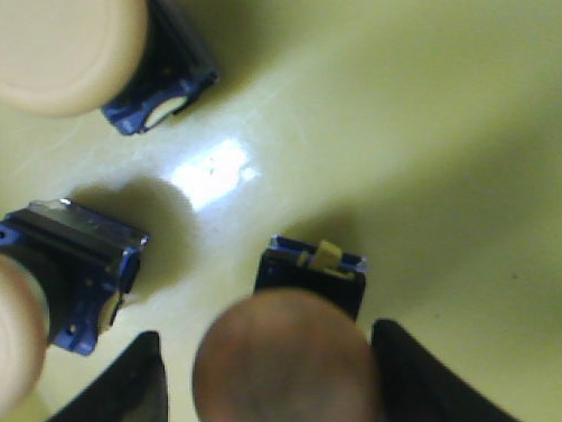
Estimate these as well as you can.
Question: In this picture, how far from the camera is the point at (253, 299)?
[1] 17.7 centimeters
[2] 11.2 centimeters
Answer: 2

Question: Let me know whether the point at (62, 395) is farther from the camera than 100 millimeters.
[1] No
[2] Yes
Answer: 2

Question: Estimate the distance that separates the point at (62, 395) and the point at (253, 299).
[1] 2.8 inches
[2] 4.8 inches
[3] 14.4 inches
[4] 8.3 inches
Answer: 2

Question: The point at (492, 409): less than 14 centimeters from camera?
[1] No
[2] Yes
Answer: 2

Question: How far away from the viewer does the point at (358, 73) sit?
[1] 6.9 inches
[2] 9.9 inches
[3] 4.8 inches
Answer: 1

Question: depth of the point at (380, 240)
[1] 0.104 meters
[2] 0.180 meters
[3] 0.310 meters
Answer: 2

